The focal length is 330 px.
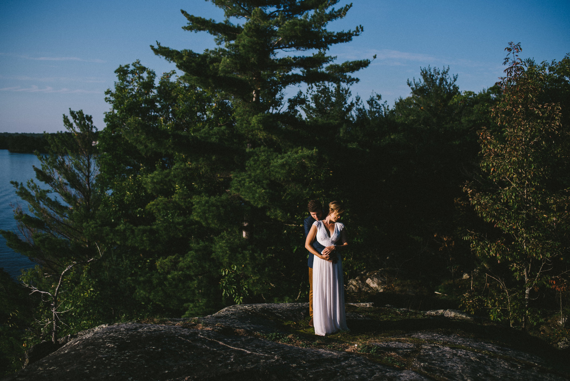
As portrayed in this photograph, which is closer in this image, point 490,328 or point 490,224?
point 490,328

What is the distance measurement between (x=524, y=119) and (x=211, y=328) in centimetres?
748

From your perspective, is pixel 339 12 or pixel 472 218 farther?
pixel 472 218

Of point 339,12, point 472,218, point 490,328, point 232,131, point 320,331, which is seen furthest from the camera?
point 472,218

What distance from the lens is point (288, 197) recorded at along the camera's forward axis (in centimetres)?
1010

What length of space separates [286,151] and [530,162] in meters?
7.00

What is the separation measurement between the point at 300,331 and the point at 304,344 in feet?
3.13

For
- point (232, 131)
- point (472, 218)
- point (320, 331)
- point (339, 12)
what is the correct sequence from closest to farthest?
point (320, 331) < point (339, 12) < point (232, 131) < point (472, 218)

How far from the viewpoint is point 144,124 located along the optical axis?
10461 millimetres

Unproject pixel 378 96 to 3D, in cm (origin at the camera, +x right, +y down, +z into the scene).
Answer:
(572, -577, 2012)

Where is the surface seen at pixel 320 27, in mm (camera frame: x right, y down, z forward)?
(1075, -4860, 9828)

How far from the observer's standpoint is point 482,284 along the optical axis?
38.8 ft

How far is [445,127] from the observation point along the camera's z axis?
16.8m

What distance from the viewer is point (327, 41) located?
10383mm

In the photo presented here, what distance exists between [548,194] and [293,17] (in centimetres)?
825

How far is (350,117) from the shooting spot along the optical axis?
18.8m

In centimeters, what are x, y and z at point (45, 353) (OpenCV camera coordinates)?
(-296, 202, 407)

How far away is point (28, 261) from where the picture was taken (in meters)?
28.8

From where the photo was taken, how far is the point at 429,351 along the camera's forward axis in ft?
12.6

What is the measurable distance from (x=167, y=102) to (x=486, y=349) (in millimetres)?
18755

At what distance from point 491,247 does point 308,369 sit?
5.97 meters

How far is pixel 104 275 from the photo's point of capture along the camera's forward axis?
44.1ft

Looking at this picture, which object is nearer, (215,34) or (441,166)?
(215,34)
